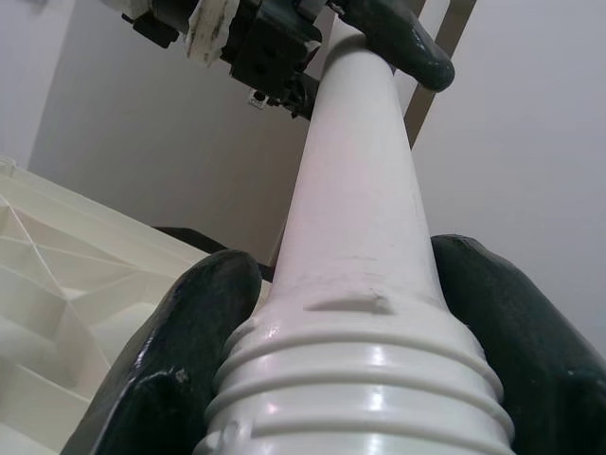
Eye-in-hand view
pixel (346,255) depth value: 7 cm
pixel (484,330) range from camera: 7 cm
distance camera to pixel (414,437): 5 cm
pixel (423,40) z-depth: 15 cm
